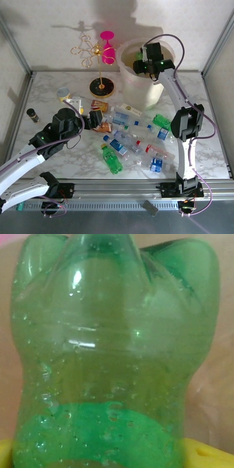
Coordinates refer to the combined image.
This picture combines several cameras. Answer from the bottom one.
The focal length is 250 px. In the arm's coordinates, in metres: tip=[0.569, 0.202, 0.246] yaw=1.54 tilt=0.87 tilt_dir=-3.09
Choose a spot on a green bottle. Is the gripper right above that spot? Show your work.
Green bottle: at (104, 379)
Going straight down, the gripper lands at: (95, 454)
Offset right in the image ≈ 0.005 m
Offset up in the image ≈ 0.018 m
Image right, in the arm's axes = (cos(yaw), sin(yaw)) = (cos(1.54), sin(1.54)) = (0.031, 1.000)
Image up, in the arm's axes = (-sin(yaw), cos(yaw)) = (-1.000, 0.031)
Move = offset right × image right + offset up × image up = 0.005 × (0.031, 1.000) + 0.018 × (-1.000, 0.031) = (-0.018, 0.006) m
New position = tip + move = (0.569, 0.202) + (-0.018, 0.006) = (0.551, 0.208) m
Distance to move = √((-0.018)² + 0.006²) = 0.019 m
Lined up (within 0.02 m)? 0.019 < 0.02, so yes
